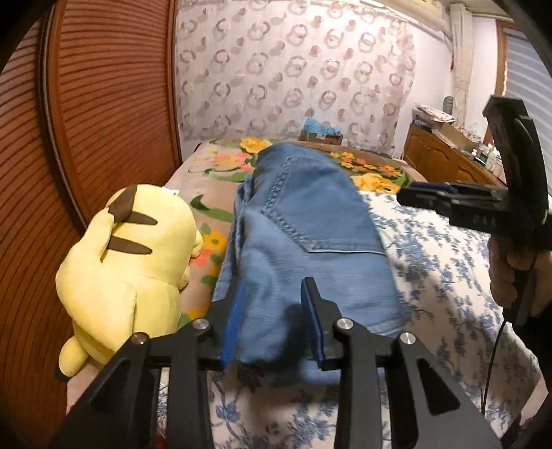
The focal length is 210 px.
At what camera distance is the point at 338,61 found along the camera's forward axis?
1402 millimetres

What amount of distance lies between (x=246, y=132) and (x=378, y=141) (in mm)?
1336

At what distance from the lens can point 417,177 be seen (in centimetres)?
116.8

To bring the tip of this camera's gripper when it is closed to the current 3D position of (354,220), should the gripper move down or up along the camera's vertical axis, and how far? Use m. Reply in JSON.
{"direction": "up", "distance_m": 0.044}

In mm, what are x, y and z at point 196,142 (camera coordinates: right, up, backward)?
(-785, 869, -1888)

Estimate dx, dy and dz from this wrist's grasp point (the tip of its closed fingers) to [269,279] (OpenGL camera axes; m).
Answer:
(-0.004, -0.002, -0.023)

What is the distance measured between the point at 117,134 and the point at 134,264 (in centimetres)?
48.8

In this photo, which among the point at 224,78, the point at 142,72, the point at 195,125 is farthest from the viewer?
the point at 195,125

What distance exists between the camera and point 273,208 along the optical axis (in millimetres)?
221

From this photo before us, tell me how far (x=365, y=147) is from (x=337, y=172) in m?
2.017

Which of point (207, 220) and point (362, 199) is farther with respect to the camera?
point (207, 220)

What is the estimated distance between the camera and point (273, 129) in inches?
73.20

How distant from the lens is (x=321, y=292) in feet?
0.483

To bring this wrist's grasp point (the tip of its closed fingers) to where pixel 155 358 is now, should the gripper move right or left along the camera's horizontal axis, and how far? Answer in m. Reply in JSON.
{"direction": "left", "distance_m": 0.043}

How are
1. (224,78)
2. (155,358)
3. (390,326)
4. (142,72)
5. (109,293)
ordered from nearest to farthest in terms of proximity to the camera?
1. (155,358)
2. (390,326)
3. (109,293)
4. (142,72)
5. (224,78)

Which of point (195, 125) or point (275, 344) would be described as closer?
point (275, 344)

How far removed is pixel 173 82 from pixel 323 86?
136.9 centimetres

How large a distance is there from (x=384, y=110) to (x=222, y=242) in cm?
201.9

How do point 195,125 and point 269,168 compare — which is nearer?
point 269,168

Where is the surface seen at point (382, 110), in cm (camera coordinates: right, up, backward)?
(104.9, 116.0, -164.7)

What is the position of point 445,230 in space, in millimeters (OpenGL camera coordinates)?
(309, -3, -292)

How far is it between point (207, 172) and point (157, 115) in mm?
376

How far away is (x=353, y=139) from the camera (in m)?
1.890

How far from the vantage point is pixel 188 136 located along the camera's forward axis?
1.847 meters

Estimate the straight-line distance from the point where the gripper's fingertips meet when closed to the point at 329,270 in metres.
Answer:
0.053

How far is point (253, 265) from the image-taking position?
165 mm

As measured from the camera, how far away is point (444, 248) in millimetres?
258
